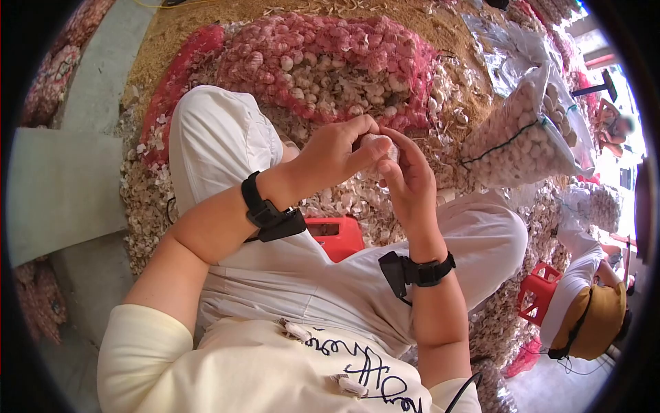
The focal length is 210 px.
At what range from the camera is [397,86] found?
0.546m

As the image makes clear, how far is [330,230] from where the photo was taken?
667 mm

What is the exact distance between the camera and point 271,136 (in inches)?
17.65

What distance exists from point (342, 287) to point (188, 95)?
1.395ft

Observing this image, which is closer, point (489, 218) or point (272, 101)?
point (489, 218)

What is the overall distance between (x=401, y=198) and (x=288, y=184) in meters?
0.134

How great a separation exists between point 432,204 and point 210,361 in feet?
0.932

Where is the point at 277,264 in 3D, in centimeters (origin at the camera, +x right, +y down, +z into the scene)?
(-8.4, 8.8, 33.4)

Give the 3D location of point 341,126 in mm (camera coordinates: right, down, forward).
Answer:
(14, -96, 229)

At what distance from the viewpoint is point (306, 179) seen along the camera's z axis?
0.246 m

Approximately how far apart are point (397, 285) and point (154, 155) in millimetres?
903

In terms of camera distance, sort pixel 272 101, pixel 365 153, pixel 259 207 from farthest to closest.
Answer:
1. pixel 272 101
2. pixel 259 207
3. pixel 365 153

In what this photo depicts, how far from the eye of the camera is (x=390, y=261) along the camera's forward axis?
0.284m

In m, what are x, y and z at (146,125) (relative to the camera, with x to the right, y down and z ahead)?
(-0.807, -0.376, 0.616)

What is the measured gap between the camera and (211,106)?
0.280 meters

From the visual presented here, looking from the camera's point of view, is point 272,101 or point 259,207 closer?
point 259,207

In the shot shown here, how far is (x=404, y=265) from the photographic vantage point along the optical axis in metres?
0.281

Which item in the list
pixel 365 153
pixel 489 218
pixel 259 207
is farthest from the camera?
pixel 489 218

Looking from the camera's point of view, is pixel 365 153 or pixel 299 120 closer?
pixel 365 153

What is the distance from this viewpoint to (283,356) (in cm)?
15.3

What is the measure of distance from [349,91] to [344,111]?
0.071 meters

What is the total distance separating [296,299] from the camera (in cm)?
27.9

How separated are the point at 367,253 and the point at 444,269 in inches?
5.81
